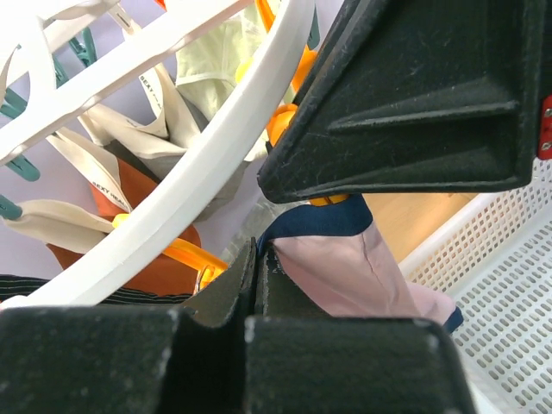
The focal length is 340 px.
depth to point (254, 30) (centimetres): 36.4
depth to the underwear located at (345, 260) (centimetres): 14.1
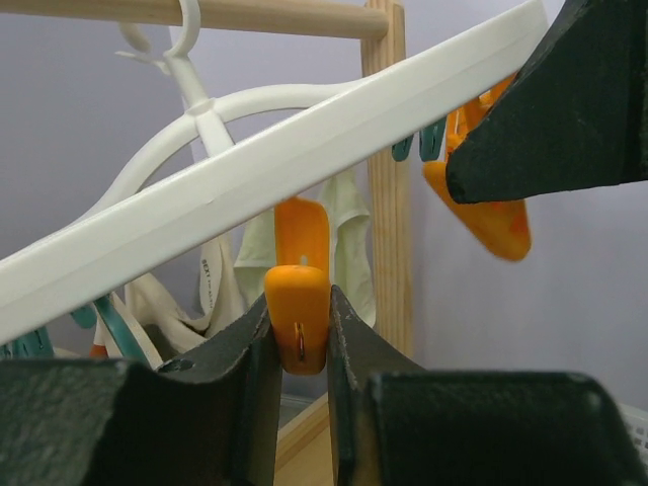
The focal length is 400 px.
depth to the orange peg located at (299, 313) (centimetres): 10.4
depth to point (175, 65) (centimetres): 25.3
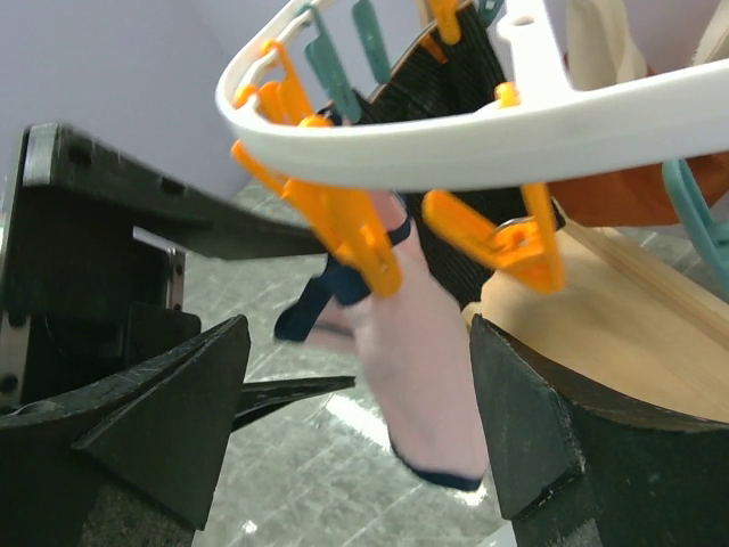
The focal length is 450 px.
depth to point (566, 299) (centimetres): 57.3
depth to point (271, 522) (centimetres): 53.0
